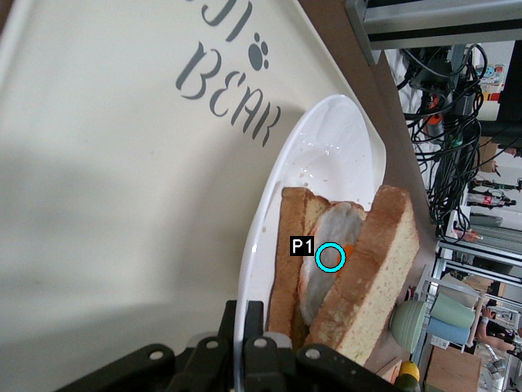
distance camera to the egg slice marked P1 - 19 centimetres
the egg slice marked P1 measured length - 7 centimetres
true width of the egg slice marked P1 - 2 centimetres
